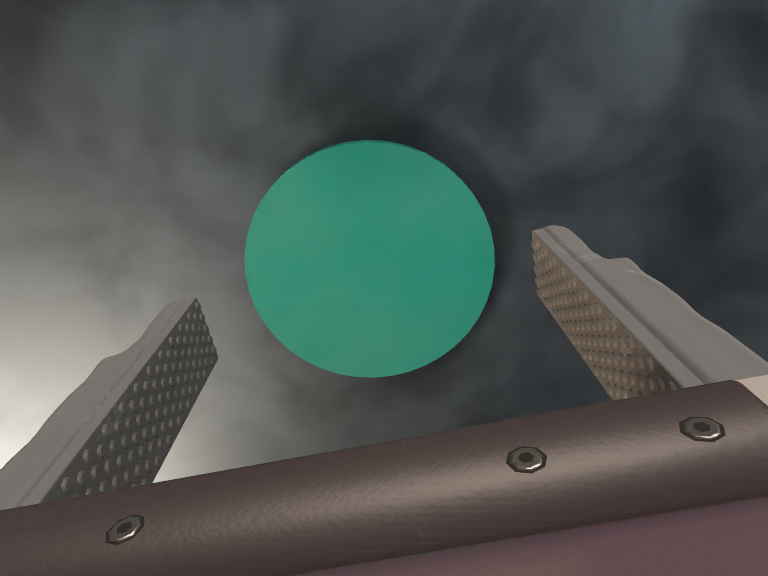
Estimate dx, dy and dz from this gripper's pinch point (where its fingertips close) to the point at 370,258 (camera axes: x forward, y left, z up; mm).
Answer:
(36, 0, 15)

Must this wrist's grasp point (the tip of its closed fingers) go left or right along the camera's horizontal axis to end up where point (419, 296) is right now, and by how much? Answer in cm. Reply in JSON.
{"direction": "right", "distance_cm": 2.0}

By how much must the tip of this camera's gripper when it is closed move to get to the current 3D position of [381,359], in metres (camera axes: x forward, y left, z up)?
(0.053, -0.004, -0.028)

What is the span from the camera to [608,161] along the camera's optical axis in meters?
0.214

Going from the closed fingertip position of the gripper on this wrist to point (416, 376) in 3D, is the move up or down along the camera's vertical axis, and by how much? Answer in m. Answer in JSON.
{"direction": "down", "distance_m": 0.037}

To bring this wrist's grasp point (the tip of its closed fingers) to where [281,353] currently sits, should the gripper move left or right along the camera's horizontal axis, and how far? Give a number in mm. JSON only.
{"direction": "left", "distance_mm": 40}

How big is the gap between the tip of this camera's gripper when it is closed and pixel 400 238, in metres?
0.041

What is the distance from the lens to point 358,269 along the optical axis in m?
0.223

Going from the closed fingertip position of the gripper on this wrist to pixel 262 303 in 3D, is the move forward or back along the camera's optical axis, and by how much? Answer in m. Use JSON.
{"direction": "forward", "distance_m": 0.042}

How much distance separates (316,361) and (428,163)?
0.095m

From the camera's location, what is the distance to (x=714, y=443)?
63 mm

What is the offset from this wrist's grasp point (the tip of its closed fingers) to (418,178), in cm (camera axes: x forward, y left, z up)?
(2.4, -1.8, 4.4)

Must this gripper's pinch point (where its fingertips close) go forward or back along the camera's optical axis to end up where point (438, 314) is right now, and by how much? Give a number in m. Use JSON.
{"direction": "forward", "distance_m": 0.045}

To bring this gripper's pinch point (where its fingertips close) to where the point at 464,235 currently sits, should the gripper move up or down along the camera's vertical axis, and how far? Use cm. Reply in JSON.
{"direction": "up", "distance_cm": 2.3}

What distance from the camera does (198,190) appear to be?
21.6 centimetres

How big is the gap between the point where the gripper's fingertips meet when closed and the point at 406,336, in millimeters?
54

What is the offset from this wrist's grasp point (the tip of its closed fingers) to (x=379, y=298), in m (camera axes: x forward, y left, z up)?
(0.042, -0.003, -0.001)

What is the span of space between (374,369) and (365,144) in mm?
95

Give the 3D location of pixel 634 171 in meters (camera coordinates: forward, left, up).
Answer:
(0.216, -0.097, 0.045)

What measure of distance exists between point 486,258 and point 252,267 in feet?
0.307
